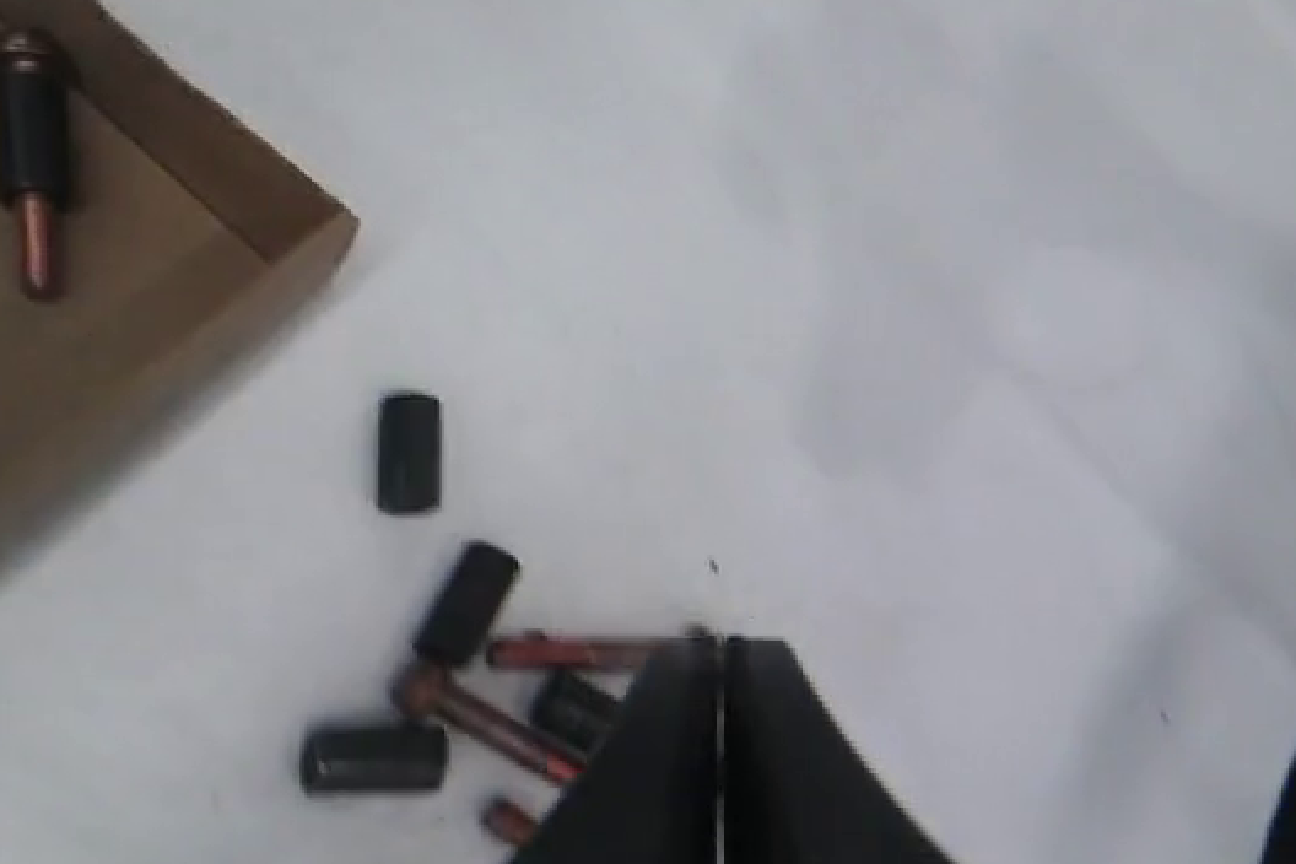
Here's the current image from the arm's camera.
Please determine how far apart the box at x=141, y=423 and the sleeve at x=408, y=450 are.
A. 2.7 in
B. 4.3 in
A.

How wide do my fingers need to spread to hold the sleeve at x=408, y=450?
0.7 in.

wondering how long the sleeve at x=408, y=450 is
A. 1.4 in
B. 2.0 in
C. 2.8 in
A.

